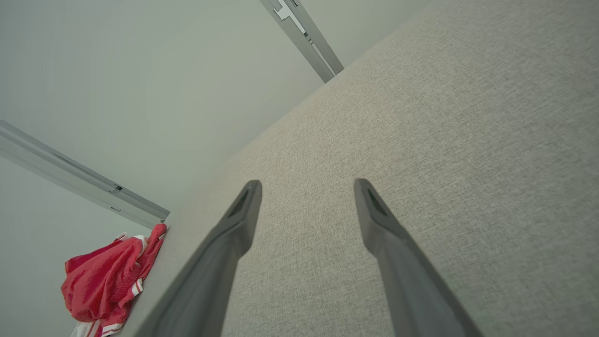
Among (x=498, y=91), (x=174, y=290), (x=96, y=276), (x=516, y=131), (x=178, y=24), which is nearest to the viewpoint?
(x=174, y=290)

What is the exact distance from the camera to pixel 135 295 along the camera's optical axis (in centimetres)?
42.1

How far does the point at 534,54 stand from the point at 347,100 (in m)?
0.19

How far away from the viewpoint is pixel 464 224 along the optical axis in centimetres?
14.7

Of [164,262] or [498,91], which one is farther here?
[164,262]

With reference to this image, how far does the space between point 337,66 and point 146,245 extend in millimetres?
694

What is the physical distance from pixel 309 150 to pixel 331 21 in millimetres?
509

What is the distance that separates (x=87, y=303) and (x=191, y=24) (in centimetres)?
69.8

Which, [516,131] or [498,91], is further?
[498,91]

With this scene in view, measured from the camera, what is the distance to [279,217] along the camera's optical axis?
269 mm

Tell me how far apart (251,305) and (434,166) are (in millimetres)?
212

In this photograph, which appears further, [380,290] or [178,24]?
[178,24]

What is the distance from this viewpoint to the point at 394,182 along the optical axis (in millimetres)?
195

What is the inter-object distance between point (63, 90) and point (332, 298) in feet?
3.49

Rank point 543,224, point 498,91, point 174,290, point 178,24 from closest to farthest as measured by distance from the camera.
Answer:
1. point 174,290
2. point 543,224
3. point 498,91
4. point 178,24

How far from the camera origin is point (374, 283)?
0.16 metres

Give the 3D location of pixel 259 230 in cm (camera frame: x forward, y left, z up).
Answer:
(27.9, 4.7, -7.6)

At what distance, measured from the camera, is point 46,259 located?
0.72m

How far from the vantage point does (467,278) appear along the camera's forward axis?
132mm

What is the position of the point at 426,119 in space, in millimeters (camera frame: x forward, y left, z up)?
(209, -116, 44)

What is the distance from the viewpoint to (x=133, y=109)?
795mm

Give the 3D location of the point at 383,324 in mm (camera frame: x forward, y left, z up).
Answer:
(149, -56, -103)

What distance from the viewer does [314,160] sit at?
0.29 m
